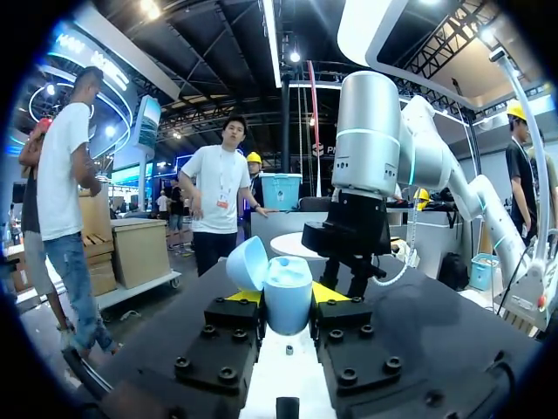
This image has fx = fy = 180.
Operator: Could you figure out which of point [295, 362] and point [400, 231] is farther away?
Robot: Point [400, 231]
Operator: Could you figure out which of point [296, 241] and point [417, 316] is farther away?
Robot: Point [296, 241]
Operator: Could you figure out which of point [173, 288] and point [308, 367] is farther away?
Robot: Point [173, 288]
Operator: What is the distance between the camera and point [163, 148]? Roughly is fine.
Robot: 542 cm
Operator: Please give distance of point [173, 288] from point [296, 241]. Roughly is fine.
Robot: 154 cm
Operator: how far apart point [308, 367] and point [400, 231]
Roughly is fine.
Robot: 261 cm
